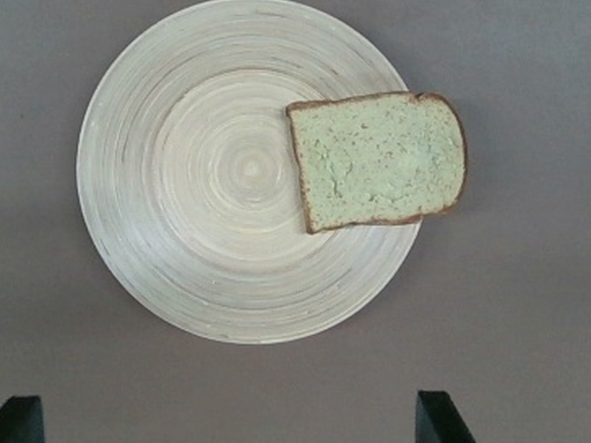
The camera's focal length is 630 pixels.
Seen from the gripper's frame, the fingertips reach the bread at [382, 156] by moving 4 in to the right, 2 in up and 14 in forward.
The left-right offset of the plate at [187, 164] with respect to the end effector is 3 in to the left.
In the wrist view, the vertical jog that puts the tool tip in line with the plate is 1 in up.
The plate sits 22 in from the camera.
